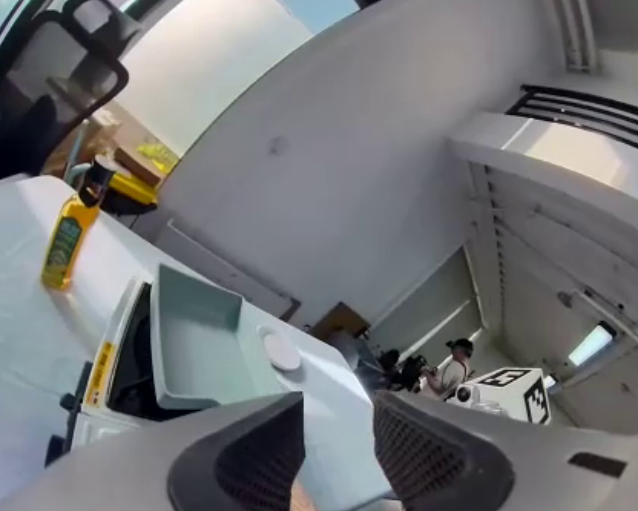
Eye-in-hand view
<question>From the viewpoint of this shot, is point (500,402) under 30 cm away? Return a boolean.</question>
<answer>true</answer>
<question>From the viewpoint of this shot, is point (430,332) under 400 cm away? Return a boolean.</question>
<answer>true</answer>
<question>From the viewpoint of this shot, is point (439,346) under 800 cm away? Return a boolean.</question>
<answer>true</answer>
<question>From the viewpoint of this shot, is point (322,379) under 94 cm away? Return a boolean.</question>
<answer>true</answer>
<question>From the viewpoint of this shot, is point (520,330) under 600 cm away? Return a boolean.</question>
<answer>true</answer>
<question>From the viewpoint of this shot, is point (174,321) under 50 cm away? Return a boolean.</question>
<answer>true</answer>
